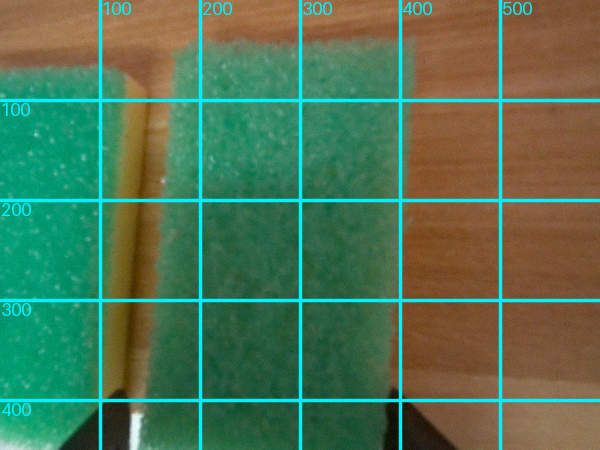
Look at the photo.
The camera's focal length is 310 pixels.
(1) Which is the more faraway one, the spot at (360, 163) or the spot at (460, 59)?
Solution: The spot at (460, 59).
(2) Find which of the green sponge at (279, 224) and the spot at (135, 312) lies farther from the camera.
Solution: The spot at (135, 312).
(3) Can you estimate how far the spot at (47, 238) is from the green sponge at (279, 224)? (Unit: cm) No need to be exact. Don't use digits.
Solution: Eight centimetres.
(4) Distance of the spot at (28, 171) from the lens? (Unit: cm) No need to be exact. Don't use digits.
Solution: Nine centimetres.
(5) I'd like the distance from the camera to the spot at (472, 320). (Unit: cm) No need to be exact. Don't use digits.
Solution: Ten centimetres.
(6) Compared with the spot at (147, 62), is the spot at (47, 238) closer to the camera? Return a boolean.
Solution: True
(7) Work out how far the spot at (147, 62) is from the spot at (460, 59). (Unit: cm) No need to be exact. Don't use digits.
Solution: Eleven centimetres.
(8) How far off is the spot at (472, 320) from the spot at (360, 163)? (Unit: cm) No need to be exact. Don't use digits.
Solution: Six centimetres.
